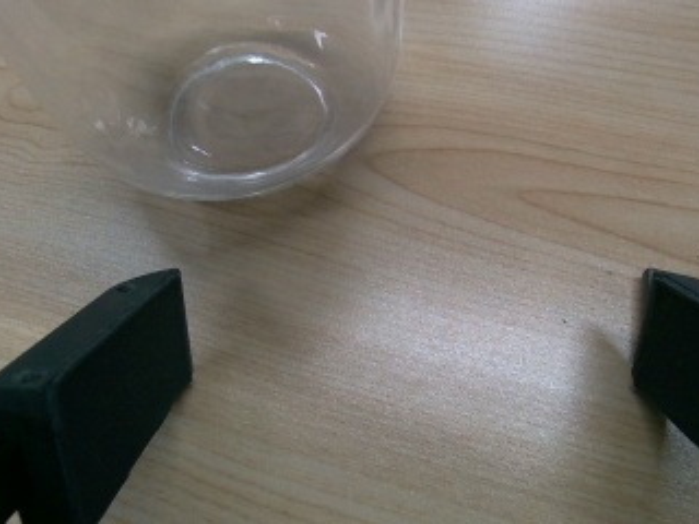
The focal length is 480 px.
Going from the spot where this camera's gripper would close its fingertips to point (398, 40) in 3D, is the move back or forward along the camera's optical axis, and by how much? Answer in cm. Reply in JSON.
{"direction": "forward", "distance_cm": 3.3}

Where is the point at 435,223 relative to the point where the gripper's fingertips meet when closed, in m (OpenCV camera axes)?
(0.008, -0.016, 0.003)

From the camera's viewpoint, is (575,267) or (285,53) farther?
(285,53)

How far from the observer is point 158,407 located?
77 millimetres

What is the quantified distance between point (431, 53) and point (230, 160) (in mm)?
70

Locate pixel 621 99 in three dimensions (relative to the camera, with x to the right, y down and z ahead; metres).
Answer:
(0.078, -0.047, 0.132)

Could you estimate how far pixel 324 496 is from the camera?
0.089m

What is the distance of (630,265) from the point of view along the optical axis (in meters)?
0.108

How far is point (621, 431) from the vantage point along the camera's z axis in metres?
0.091

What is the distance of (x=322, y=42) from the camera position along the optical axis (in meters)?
0.142

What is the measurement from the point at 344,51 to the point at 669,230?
0.101 meters

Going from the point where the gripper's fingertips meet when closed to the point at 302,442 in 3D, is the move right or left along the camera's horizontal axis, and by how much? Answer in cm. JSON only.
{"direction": "left", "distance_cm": 2.2}

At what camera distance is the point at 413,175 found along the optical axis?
12.2cm

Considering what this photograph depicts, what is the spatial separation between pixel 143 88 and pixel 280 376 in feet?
0.300

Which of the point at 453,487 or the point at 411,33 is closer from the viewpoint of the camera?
the point at 453,487

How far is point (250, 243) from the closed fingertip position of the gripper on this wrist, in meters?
0.039

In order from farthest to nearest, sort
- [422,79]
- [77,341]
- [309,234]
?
[422,79] → [309,234] → [77,341]

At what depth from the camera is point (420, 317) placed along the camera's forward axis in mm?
104

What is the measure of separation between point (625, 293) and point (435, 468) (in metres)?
0.058

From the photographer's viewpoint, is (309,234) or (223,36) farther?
(223,36)

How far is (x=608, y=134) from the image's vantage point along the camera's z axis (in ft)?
0.413

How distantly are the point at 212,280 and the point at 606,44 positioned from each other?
0.135m

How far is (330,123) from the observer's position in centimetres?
12.9

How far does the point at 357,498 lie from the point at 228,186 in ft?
0.249

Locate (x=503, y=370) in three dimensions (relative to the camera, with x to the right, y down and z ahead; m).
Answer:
(0.032, 0.023, 0.098)

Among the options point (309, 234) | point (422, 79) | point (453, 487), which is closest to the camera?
point (453, 487)

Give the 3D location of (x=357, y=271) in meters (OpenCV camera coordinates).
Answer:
(0.002, 0.002, 0.110)
